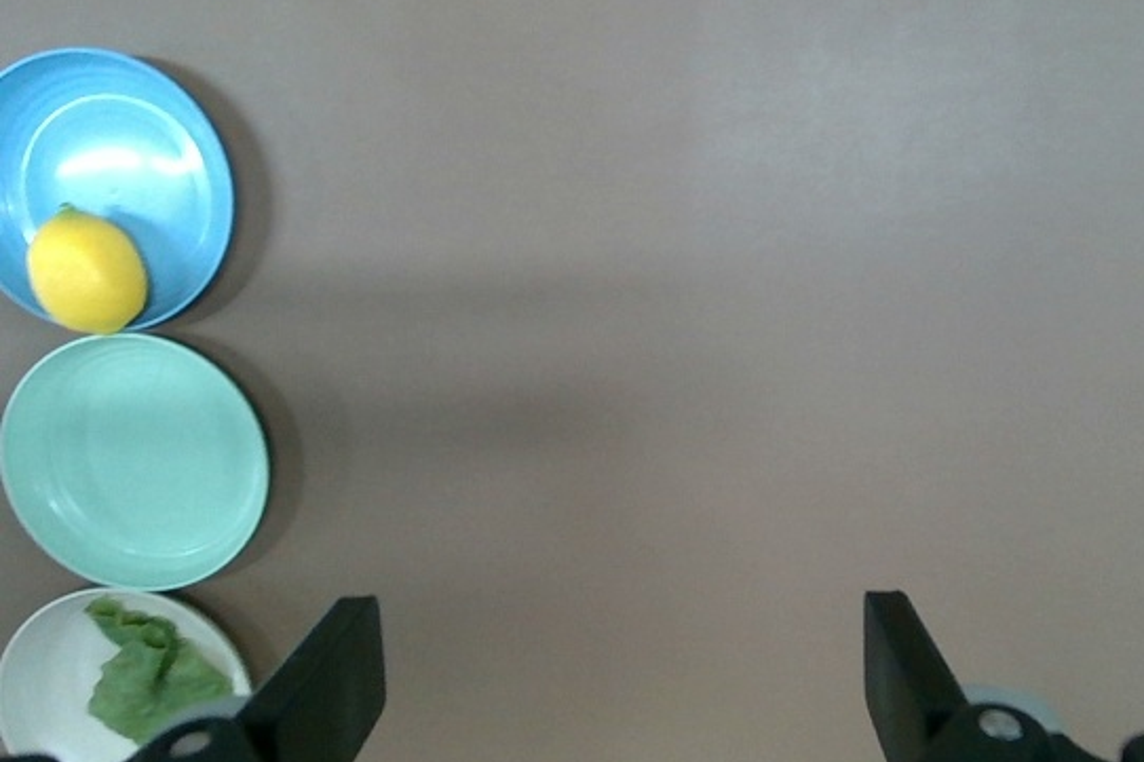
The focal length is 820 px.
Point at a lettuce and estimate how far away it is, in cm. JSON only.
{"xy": [144, 674], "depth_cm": 61.5}
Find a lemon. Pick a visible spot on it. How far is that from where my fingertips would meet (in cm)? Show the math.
Where the fingertips would meet: at (626, 604), depth: about 16.4 cm
Lemon: at (87, 269), depth: about 53.8 cm
Forward = object depth - fingertip depth = 53.8 - 16.4 = 37.4 cm
Right of the fingertips: about -38.4 cm
Down from the fingertips: about -8.5 cm
Distance = sqrt(forward^2 + right^2 + down^2) = sqrt(37.4^2 + (-38.4)^2 + (-8.5)^2) = 54.3 cm
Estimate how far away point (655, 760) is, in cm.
64.0
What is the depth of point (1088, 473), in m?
0.599
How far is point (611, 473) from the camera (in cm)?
60.8
